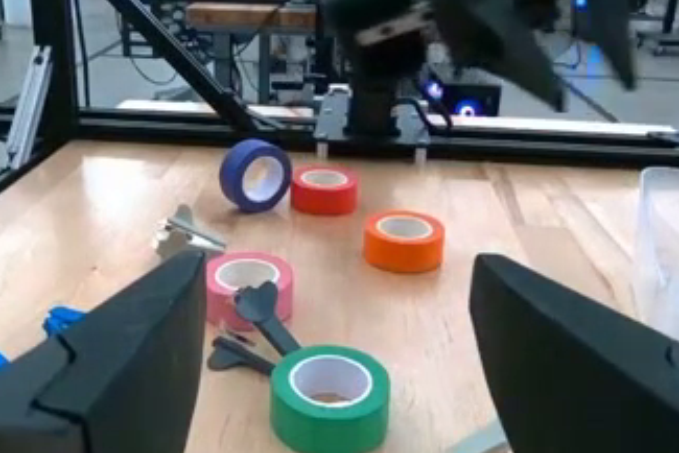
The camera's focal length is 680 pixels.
Operator: Cutting the photo along a vertical line between the pink roll located at [241, 268] and the orange tape roll located at [404, 234], which half, left or right, would the pink roll located at [241, 268] end up in?
Robot: left
Operator: If the wrist camera were aimed at the blue roll located at [255, 199], which way should it pan to aim at the orange tape roll located at [404, 234], left or right?
Robot: right
